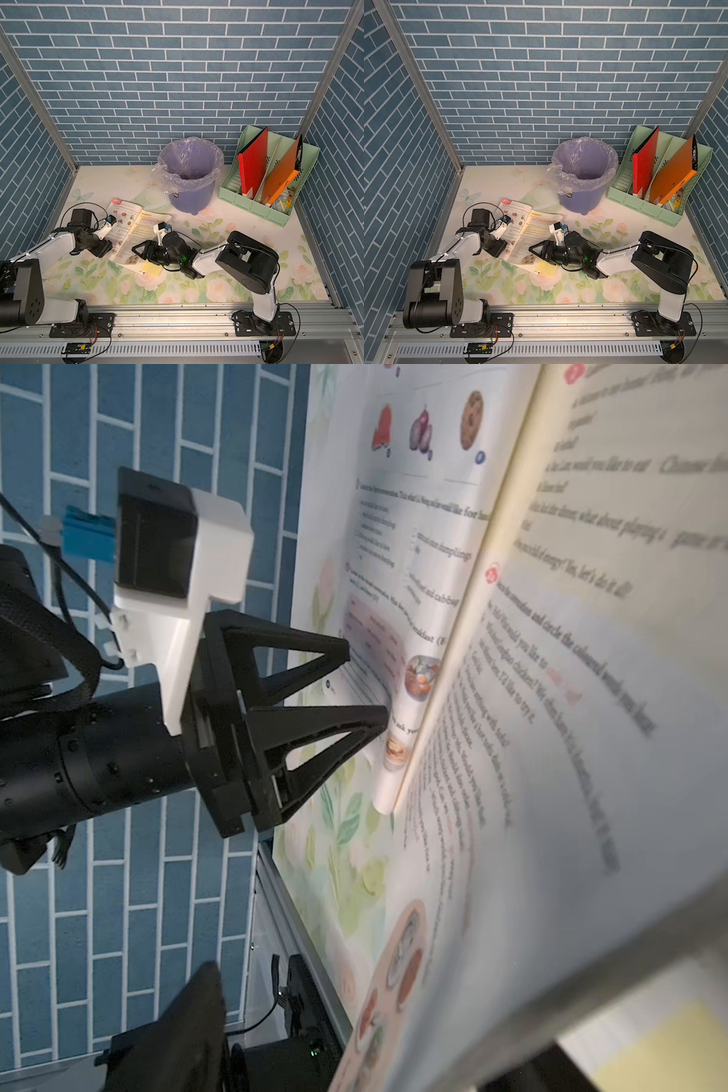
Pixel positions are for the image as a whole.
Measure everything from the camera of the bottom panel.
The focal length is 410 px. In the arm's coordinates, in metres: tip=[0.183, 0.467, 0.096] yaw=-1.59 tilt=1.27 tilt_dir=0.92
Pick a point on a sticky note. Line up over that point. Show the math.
Sticky note: at (678, 1051)
Going straight down, the gripper lands at: (583, 934)
Offset right in the image ≈ 0.023 m
Offset up in the image ≈ -0.020 m
Image right, in the arm's axes = (cos(yaw), sin(yaw)) = (cos(-1.59), sin(-1.59)) = (-0.019, -1.000)
Image up, in the arm's axes = (-sin(yaw), cos(yaw)) = (1.000, -0.019)
Move = offset right × image right + offset up × image up = 0.023 × (-0.019, -1.000) + (-0.020) × (1.000, -0.019) = (-0.020, -0.023) m
New position = tip + move = (0.183, 0.467) + (-0.020, -0.023) = (0.163, 0.444) m
Distance to move = √((-0.020)² + (-0.023)²) = 0.030 m
Lined up before the move (within 0.02 m)? 0.030 ≥ 0.02, so no
